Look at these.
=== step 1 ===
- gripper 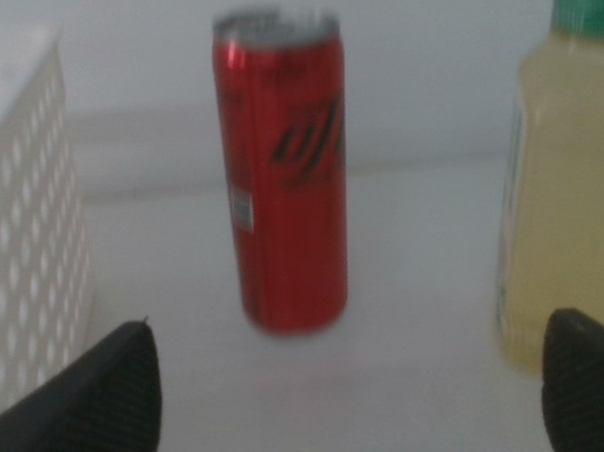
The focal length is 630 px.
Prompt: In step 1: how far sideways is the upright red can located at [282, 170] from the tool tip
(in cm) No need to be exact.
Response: left 2

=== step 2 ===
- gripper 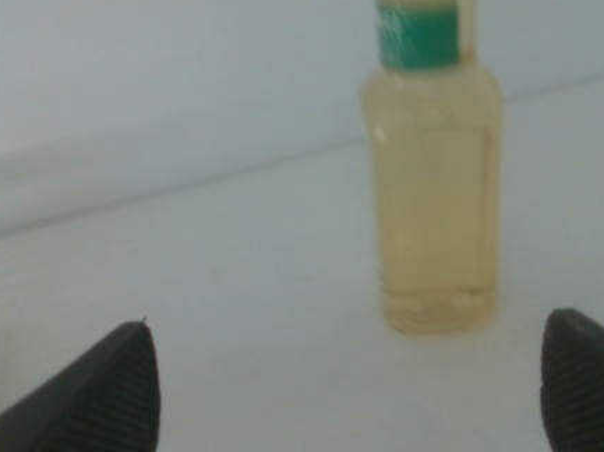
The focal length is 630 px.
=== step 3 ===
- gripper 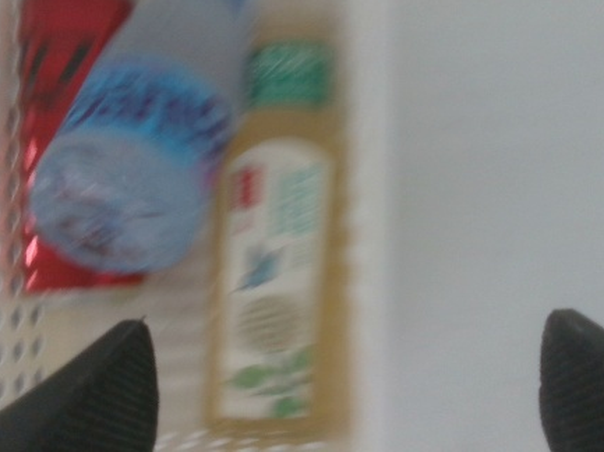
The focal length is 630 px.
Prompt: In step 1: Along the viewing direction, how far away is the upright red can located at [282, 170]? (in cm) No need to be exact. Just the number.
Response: 27

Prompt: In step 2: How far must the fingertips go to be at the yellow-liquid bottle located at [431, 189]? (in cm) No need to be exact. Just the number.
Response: 17

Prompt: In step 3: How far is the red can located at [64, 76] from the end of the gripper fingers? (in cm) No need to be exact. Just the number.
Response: 23

